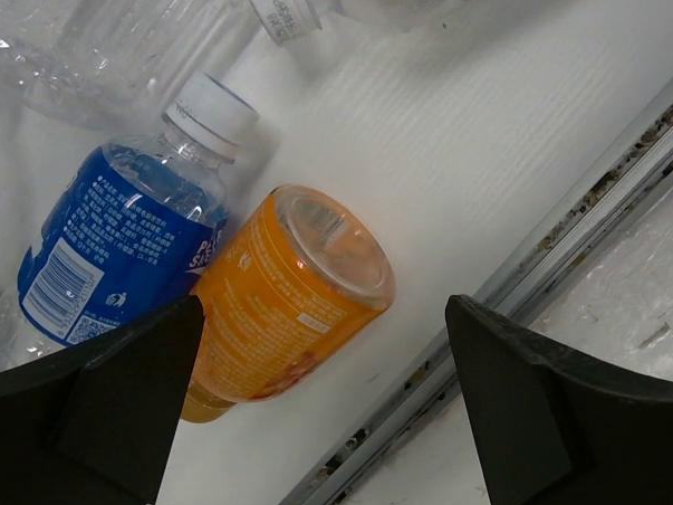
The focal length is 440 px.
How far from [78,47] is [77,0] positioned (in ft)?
0.061

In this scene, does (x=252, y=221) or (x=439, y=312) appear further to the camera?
(x=439, y=312)

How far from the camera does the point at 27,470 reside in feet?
0.219

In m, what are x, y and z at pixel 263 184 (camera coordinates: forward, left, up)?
(0.209, 0.035, 0.032)

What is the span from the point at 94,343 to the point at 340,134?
140mm

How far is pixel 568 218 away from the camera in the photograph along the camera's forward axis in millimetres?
208

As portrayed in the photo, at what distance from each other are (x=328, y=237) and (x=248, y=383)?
0.211 ft

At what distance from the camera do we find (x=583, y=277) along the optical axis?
212 mm

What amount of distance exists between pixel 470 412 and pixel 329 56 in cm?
15.5

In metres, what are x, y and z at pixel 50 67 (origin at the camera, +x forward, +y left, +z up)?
(0.198, 0.130, 0.084)

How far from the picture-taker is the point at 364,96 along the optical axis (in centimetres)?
19.7

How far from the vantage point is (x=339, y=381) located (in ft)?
0.770

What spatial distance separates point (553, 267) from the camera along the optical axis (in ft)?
0.704

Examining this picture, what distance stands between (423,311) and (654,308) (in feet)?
0.372

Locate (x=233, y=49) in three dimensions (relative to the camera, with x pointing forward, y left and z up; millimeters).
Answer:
(194, 46, 90)

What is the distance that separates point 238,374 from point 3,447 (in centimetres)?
10.5

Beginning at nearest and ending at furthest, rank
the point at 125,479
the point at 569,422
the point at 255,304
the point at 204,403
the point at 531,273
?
the point at 569,422 < the point at 125,479 < the point at 255,304 < the point at 204,403 < the point at 531,273

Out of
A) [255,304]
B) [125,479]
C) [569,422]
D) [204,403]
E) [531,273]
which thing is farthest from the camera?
[531,273]

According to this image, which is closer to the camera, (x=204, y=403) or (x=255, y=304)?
(x=255, y=304)

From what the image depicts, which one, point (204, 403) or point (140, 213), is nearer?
point (140, 213)

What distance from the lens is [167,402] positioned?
12.0cm

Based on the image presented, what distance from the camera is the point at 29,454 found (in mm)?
67

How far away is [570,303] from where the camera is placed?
215 mm
